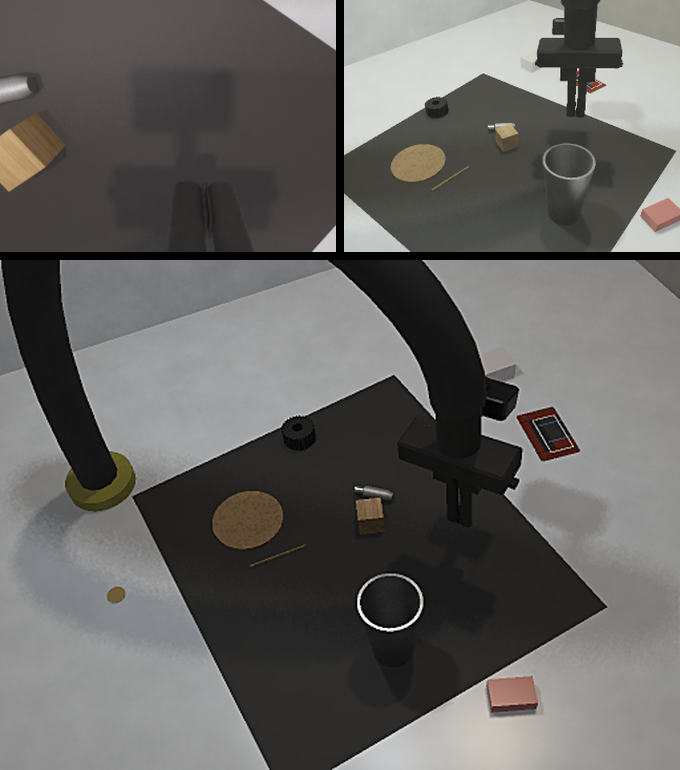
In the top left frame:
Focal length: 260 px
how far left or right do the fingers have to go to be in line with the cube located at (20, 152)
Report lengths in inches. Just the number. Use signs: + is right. -4.3
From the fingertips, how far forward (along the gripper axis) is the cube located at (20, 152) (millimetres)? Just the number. 34
